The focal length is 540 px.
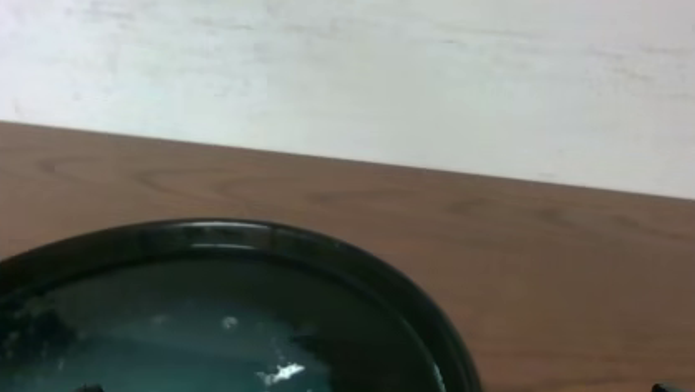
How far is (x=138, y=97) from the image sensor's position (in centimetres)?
64.6

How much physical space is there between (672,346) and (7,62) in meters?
0.748

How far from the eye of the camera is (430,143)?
596 millimetres

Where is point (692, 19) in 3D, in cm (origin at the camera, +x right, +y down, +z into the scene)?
(32.1, -16.4, 49.5)

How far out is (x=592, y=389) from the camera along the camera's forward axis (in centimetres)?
32.1

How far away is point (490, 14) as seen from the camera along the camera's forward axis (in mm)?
530

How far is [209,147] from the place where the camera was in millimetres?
653

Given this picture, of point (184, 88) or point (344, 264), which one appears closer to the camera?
point (344, 264)

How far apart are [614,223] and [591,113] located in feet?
0.382

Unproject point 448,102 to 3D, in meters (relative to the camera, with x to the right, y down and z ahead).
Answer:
(0.108, -0.098, 0.573)

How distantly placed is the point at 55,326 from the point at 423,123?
1.300 ft

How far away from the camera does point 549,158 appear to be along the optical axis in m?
0.576

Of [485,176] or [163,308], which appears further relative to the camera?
[485,176]

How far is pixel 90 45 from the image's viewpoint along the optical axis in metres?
0.631

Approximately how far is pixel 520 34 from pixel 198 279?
14.94 inches

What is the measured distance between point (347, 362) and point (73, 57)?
1.683 ft

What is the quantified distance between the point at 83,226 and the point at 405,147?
1.088 ft

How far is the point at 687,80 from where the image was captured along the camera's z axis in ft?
1.694

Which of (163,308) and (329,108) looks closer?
(163,308)

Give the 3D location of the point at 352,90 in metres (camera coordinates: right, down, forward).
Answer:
(0.006, -0.112, 0.589)

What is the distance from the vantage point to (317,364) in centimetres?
33.3
